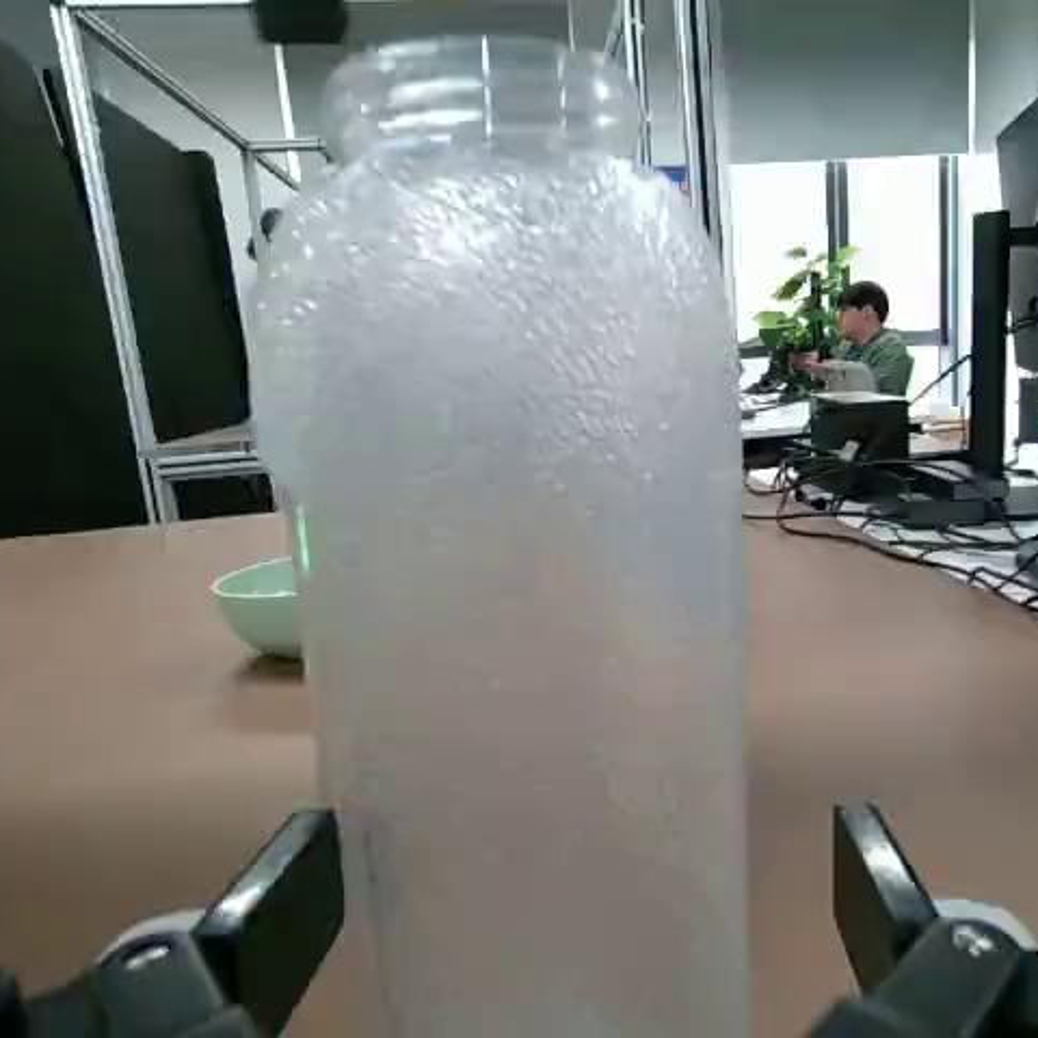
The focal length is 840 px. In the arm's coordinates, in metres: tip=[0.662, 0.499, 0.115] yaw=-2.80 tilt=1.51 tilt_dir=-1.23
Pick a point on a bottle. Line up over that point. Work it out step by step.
Bottle: at (496, 377)
Going straight down, the gripper lands at: (594, 815)
Gap right in the image ≈ -0.009 m
Gap up in the image ≈ -0.016 m (measured in the arm's xy plane; from this camera angle, the point appears above the landing spot)
Image right, in the arm's axes = (cos(yaw), sin(yaw)) = (cos(-2.80), sin(-2.80)) = (-0.942, -0.335)
Image up, in the arm's axes = (-sin(yaw), cos(yaw)) = (0.335, -0.942)
Move = gap right × image right + gap up × image up = -0.009 × (-0.942, -0.335) + (-0.016) × (0.335, -0.942) = (0.003, 0.018) m
New position = tip + move = (0.662, 0.499) + (0.003, 0.018) = (0.665, 0.517) m
Length of the move = √(0.003² + 0.018²) = 0.018 m
Lined up before moving (within 0.02 m)? 0.018 < 0.02, so yes
